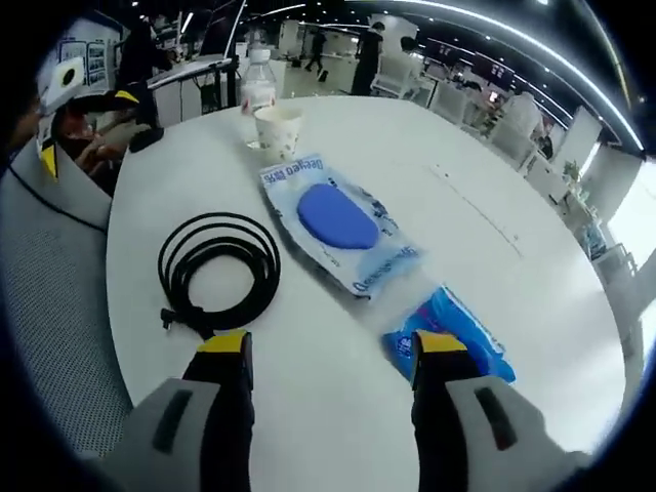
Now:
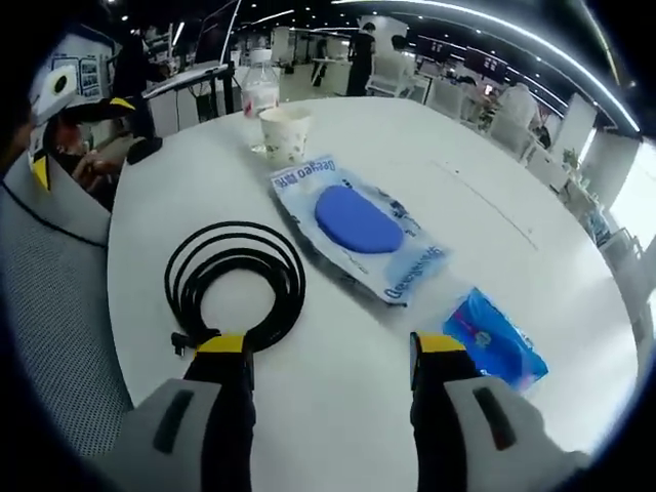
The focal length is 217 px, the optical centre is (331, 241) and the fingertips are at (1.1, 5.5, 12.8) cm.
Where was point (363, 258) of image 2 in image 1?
[337, 253]
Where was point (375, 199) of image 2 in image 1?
[358, 198]
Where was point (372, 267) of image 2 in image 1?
[345, 261]
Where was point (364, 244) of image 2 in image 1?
[340, 240]
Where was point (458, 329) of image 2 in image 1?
[424, 326]
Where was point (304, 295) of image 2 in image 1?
[278, 280]
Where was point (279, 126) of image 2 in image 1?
[271, 125]
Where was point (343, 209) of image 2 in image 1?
[326, 206]
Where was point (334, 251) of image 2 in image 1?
[312, 245]
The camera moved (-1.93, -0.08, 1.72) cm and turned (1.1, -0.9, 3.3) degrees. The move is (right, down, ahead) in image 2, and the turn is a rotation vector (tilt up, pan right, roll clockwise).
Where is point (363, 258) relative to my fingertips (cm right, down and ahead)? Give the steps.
In image 1: (337, 253)
Lens distortion: small
With the camera's turn undone = (337, 253) rotated by (-1.1, 0.9, -3.3) degrees = (341, 257)
Disparity in x = 341 − 363 = -22 px
Pixels from centre = 341 − 331 = 10 px
Depth = (focal length × move right − pixels from centre × move ahead) ÷ disparity = (217 × (-1.93) − 10 × 1.72) ÷ (-22) = (-418.81 − 17.2) ÷ (-22) = -436.01 ÷ (-22) = 19.8 cm
Right of the camera = (x − centre x) × depth ÷ focal length = (363 − 331) × 19.8 ÷ 217 = 2.9 cm
Down from the camera = (y − centre y) × depth ÷ focal length = (258 − 241) × 19.8 ÷ 217 = 1.6 cm
Offset = (right, down, depth) − fingertips = (2.9, 1.6, 19.8) − (1.1, 5.5, 12.8) = (1.8, -3.9, 7.0) cm
Between the fingers? no
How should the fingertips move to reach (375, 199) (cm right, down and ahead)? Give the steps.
In image 1: (358, 198)
Lens distortion: too large to triangulate
Depth by eye ≈ 26.6 cm
Right of the camera ≈ 5.6 cm
Down from the camera ≈ -5.3 cm
Offset = (right, down, depth) − fingertips = (5.6, -5.3, 26.6) − (1.1, 5.5, 12.8) = (4.5, -10.8, 13.8) cm
Between the fingers? no
